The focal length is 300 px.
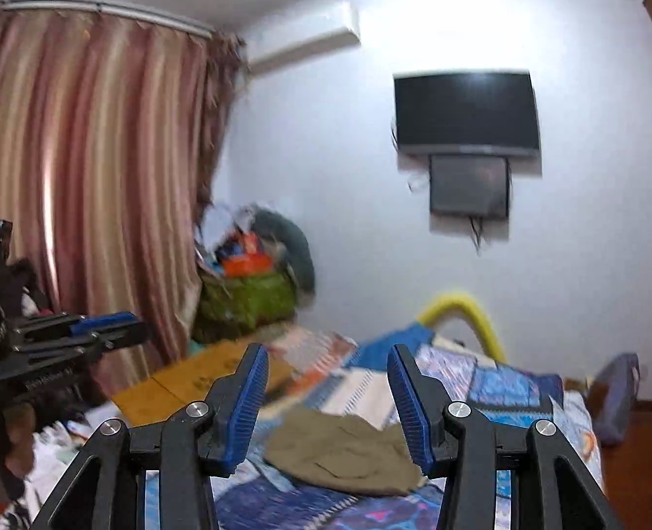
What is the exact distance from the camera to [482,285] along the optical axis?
1.368 metres

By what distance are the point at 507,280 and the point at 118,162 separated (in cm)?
213.8

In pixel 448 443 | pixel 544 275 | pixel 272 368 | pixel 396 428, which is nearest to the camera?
pixel 448 443

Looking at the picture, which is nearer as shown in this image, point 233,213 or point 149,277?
point 149,277

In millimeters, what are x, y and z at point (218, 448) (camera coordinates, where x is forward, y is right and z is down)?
(66, -28, 48)

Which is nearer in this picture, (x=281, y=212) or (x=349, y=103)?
(x=349, y=103)

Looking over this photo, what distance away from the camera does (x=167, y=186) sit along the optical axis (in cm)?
160.3

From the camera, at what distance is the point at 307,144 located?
1773 millimetres

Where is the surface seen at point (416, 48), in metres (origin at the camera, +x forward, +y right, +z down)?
(1.308, 0.495, -1.199)

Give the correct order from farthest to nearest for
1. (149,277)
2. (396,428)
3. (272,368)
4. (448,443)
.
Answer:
(149,277) > (272,368) > (396,428) > (448,443)

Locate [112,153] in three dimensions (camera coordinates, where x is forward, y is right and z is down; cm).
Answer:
(129.7, -117.9, -63.7)

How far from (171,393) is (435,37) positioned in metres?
1.985

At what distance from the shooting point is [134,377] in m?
1.360

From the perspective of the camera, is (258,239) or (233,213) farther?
(233,213)

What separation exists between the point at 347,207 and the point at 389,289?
0.519 meters

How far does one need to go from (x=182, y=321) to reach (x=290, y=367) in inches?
40.88

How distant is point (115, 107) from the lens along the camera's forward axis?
1259 millimetres

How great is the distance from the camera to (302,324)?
6.589 feet

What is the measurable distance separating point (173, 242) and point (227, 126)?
102.7cm

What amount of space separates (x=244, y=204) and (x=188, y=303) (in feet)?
2.706

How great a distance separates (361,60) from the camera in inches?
58.50

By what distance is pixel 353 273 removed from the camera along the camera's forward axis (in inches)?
68.57

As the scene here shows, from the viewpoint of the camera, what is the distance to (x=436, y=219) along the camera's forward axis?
1.450 metres
